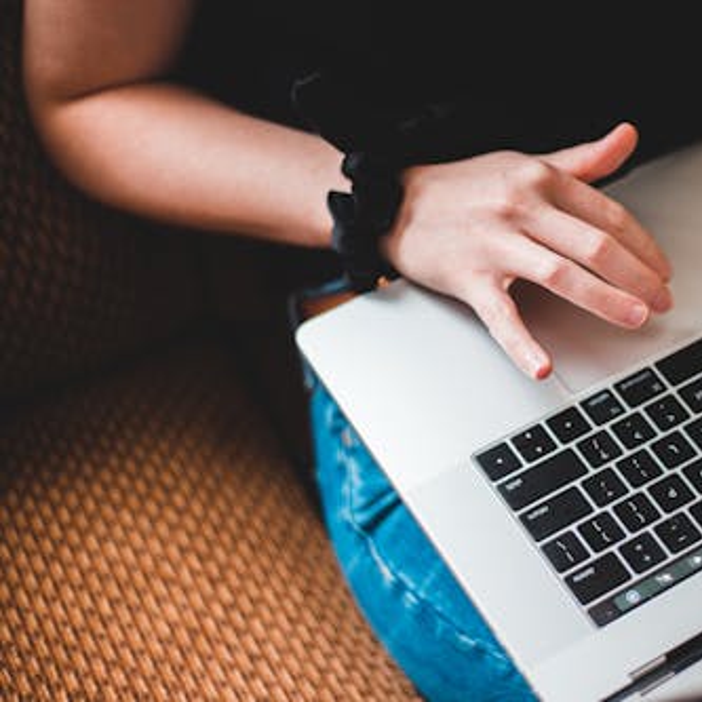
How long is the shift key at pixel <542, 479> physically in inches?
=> 1.7
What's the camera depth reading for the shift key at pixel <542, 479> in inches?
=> 29.7
